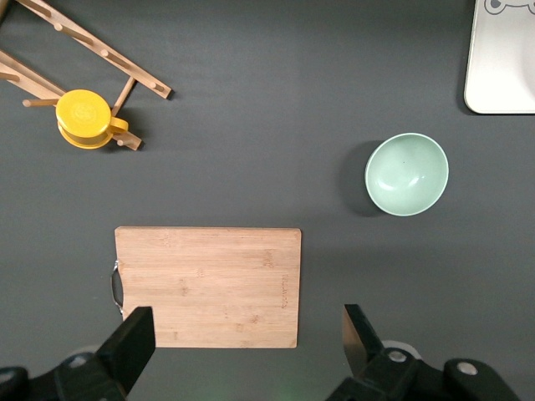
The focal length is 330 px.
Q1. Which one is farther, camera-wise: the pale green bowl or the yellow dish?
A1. the pale green bowl

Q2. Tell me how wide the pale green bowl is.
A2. 5.2 inches

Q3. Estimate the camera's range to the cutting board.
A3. 23.5 inches

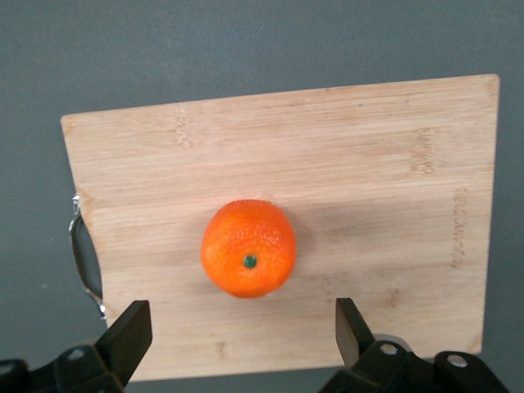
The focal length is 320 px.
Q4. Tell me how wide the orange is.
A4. 2.5 inches

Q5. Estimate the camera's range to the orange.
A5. 8.1 inches

